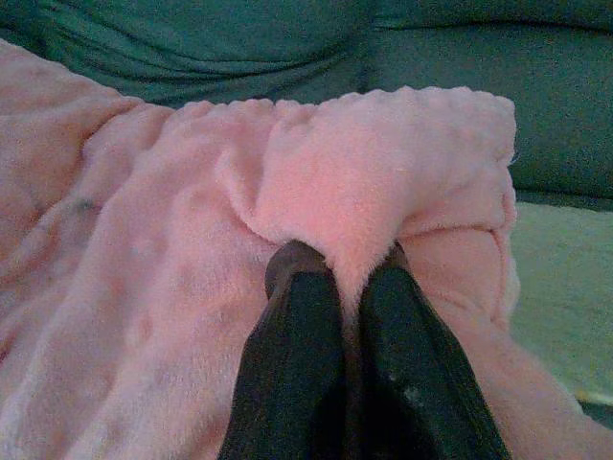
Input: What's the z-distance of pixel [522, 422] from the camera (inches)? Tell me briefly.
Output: 2.9 in, roughly.
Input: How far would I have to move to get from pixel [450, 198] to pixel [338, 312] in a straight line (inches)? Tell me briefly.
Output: Looks like 2.7 in.
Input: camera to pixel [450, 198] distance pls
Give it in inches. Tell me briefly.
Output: Somewhere near 4.6 in.
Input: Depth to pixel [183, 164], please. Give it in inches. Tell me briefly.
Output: 5.4 in.
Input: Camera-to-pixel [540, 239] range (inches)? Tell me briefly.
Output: Depth: 17.9 in.
